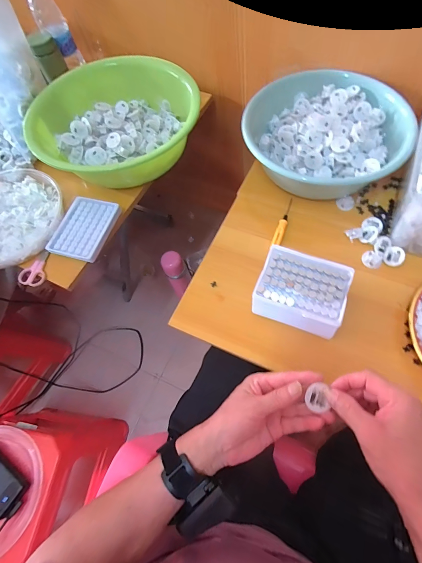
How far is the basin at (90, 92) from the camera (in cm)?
59.2
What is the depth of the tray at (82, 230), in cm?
55.1
